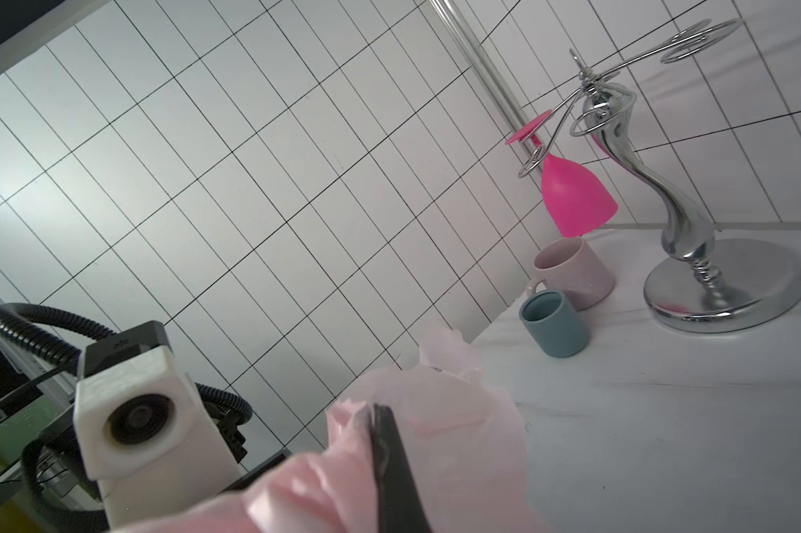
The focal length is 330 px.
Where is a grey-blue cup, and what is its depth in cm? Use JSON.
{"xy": [553, 323], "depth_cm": 49.2}
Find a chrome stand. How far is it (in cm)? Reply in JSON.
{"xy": [702, 298], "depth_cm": 41.3}
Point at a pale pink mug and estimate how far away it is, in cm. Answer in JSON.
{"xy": [570, 269], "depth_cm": 54.7}
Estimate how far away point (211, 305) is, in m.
0.641
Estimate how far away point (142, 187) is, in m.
0.615
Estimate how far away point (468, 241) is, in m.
0.758
